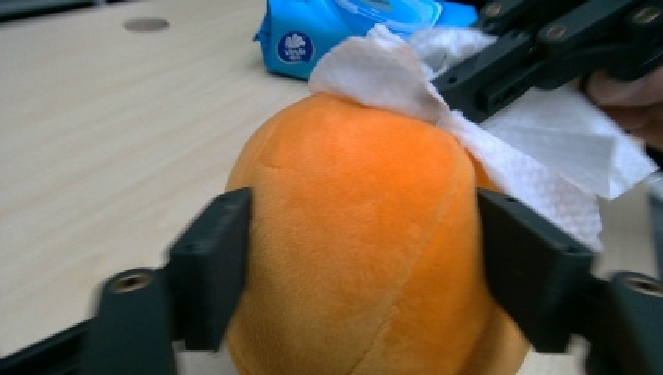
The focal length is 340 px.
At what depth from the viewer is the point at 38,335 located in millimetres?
143

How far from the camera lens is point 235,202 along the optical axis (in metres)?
0.083

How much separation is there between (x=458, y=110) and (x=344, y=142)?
4.9 cm

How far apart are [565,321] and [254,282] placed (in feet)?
0.222

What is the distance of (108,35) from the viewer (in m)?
0.365

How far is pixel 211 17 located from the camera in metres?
0.430

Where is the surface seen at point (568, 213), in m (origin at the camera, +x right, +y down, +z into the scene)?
(0.076, 0.008, 0.108)

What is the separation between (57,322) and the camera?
0.481 ft

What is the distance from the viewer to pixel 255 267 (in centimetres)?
8.4

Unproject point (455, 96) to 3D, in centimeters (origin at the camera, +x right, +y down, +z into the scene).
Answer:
(4.0, -3.0, 10.9)

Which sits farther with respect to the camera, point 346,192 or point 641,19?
point 641,19

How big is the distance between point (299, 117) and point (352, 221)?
0.036 m

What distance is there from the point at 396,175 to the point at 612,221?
0.229 meters

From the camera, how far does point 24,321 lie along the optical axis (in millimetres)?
146

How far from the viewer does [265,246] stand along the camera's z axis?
0.083 metres

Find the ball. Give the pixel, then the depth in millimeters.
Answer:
(360, 235), 77 millimeters

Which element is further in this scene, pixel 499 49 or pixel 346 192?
pixel 499 49

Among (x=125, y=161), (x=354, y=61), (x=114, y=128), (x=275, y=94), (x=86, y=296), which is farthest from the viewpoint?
(x=275, y=94)
